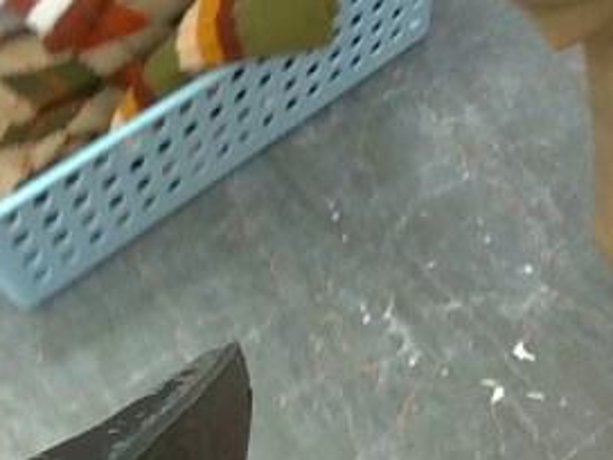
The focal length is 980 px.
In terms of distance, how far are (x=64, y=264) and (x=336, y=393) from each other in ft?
0.453

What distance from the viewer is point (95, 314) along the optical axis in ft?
1.565

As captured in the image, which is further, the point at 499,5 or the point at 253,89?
the point at 499,5

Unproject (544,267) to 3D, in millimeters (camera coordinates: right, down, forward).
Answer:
(119, 19, 474)

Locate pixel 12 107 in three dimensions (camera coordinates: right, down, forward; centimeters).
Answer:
(-12.8, -5.4, 46.3)

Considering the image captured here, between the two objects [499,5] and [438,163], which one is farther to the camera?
[499,5]

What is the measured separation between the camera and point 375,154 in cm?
51.9

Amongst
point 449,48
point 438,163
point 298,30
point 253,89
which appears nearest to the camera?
point 298,30

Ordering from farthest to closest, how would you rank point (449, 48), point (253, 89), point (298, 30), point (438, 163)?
1. point (449, 48)
2. point (438, 163)
3. point (253, 89)
4. point (298, 30)

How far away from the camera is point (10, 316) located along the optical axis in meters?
0.481

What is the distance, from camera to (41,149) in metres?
0.453

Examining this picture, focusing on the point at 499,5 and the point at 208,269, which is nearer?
the point at 208,269

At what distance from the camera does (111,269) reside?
19.30 inches

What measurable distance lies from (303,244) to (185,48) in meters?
0.114

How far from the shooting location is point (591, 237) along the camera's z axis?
0.481m

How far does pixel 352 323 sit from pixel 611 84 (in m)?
0.186

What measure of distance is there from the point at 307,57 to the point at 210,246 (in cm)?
10.5

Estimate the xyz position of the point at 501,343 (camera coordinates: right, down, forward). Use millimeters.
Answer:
(93, 54, 452)

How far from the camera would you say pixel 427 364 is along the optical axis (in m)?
0.450

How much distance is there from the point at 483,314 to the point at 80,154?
0.639ft

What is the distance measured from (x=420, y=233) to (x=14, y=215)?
0.187 metres

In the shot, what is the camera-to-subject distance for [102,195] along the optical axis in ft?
1.489

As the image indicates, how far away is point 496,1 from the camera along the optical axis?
577 millimetres
